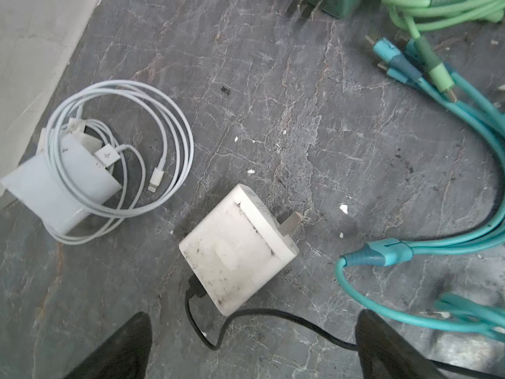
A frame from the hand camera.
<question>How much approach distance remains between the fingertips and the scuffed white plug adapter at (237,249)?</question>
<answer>51 millimetres</answer>
